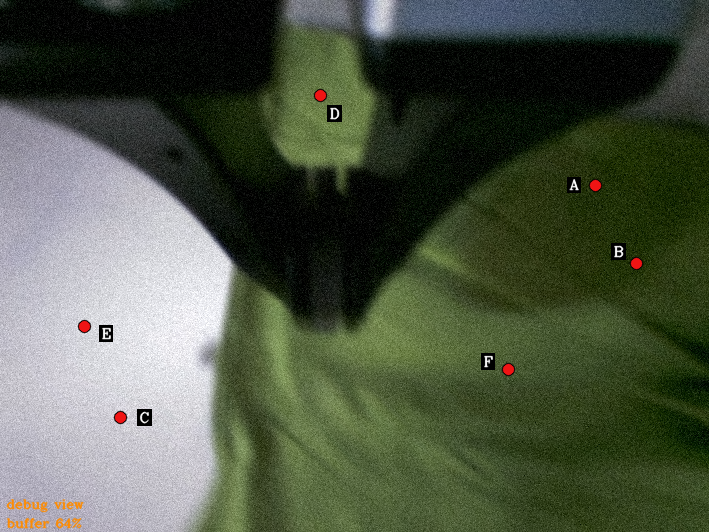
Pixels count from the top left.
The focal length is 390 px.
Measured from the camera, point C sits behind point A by 0.06 m.
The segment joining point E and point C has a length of 0.05 m.
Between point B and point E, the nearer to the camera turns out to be point B.
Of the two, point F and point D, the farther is point D.
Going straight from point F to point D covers 0.13 m.
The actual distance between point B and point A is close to 0.03 m.
